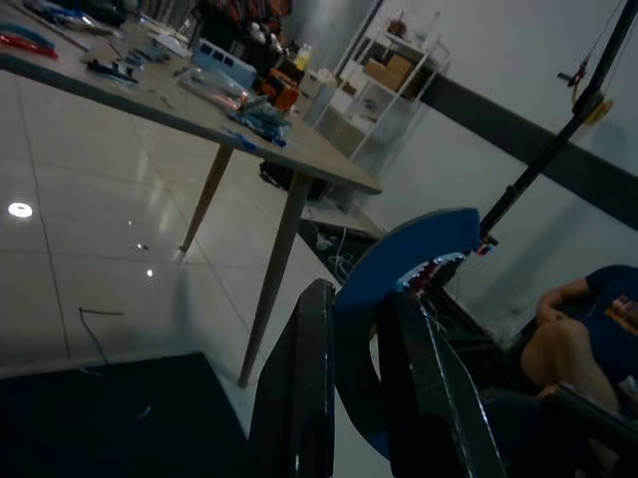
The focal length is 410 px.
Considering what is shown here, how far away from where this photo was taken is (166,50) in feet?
3.348

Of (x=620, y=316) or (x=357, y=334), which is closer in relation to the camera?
(x=357, y=334)

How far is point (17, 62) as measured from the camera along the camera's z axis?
1.718ft

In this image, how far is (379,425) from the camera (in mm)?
94

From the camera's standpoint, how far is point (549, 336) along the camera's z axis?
1.170 m

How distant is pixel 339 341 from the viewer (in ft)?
0.301

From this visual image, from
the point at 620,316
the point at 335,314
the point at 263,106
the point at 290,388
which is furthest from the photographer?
the point at 620,316

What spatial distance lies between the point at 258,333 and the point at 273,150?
52.4 cm

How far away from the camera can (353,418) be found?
0.094 meters

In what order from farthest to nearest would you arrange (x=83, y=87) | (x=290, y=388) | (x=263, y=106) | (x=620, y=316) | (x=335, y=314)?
1. (x=620, y=316)
2. (x=263, y=106)
3. (x=83, y=87)
4. (x=335, y=314)
5. (x=290, y=388)

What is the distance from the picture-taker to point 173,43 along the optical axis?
1.116 m

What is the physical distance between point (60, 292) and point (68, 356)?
0.228 meters

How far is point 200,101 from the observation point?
805 mm

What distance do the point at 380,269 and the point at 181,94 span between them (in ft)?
2.598

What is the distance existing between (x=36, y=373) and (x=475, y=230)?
1.072m

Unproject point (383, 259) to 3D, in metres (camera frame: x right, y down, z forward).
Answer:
(0.014, 0.005, 0.092)

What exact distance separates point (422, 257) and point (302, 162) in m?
0.745

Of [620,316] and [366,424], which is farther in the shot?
[620,316]

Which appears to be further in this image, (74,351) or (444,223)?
(74,351)

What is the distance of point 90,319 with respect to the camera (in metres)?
1.079

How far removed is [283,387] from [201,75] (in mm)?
927

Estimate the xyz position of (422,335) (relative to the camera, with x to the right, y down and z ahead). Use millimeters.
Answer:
(20, 19, 81)

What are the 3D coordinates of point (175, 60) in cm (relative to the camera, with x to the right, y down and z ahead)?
(-36.3, -43.7, 100.2)
